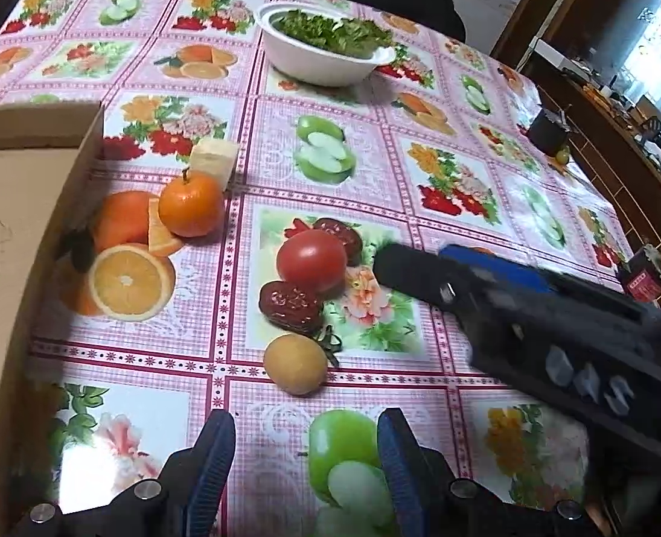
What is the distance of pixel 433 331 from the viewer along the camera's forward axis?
8.33 inches

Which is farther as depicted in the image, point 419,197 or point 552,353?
point 419,197

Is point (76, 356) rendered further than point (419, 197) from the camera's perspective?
No

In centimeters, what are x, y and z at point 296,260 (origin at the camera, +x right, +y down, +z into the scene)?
(-1.6, -0.4, 17.9)

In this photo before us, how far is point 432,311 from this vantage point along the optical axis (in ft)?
0.724

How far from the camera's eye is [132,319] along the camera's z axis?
0.158 m

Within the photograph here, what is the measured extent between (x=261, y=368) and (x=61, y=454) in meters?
0.101

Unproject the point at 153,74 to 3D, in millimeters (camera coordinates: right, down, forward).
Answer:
(-160, -190, 289)

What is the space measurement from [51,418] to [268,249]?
0.145 metres

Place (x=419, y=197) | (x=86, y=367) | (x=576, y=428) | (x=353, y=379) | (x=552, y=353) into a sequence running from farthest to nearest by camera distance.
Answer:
1. (x=419, y=197)
2. (x=576, y=428)
3. (x=353, y=379)
4. (x=86, y=367)
5. (x=552, y=353)

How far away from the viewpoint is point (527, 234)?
321 millimetres

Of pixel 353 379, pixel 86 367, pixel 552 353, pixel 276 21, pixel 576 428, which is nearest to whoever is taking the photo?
pixel 552 353

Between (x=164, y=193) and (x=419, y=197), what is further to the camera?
(x=419, y=197)

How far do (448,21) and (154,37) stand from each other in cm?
143.2

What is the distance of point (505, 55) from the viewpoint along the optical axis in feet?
4.460

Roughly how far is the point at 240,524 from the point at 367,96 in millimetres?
390

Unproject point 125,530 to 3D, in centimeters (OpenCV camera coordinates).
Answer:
(-4.1, 5.1, 5.2)

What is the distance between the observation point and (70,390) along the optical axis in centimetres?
12.7

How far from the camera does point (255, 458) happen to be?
140 mm

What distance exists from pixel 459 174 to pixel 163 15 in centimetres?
38.5

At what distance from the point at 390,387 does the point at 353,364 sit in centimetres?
2.3

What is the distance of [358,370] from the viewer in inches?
7.14

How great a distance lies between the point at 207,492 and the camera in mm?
76
